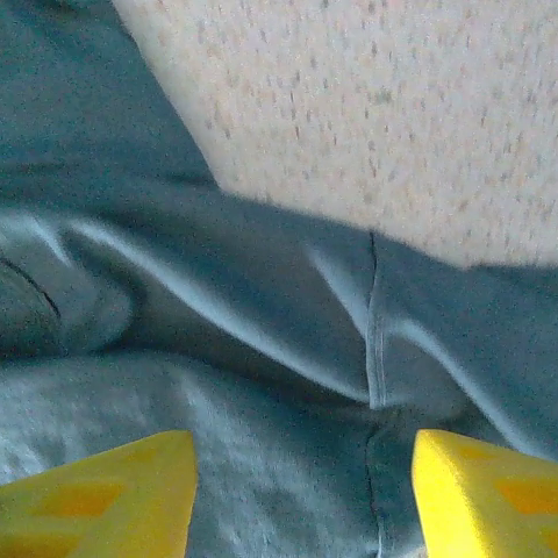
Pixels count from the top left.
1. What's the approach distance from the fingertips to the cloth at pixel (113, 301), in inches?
3.7 in.
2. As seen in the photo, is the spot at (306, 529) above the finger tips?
No.
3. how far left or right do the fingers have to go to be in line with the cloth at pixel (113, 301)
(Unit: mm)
Left: 76 mm.
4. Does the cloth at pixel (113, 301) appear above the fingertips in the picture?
Yes.
